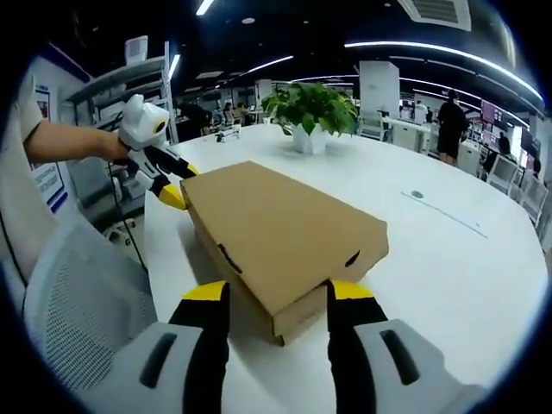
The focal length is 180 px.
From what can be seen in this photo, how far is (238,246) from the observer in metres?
0.142

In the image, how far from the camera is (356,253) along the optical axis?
12.8 centimetres

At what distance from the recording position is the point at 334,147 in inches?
30.59

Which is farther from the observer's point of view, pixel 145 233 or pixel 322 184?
pixel 322 184

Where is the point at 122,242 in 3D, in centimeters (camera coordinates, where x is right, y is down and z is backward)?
(-161.3, 40.6, -135.5)

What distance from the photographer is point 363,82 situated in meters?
4.137

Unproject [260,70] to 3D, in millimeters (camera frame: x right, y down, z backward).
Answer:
(-597, -4861, -5286)

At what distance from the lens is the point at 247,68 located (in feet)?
16.316

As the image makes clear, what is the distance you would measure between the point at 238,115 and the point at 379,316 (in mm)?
5998

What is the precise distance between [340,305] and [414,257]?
24.6 centimetres

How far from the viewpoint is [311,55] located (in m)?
4.043

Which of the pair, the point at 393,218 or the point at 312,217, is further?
the point at 393,218

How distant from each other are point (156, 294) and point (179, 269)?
60 mm

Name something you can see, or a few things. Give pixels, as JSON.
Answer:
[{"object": "mesh chair", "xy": [78, 293]}]

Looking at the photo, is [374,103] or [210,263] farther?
[374,103]

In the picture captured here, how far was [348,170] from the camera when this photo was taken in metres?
0.544

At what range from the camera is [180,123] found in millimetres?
2454

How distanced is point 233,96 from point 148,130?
6.895 metres
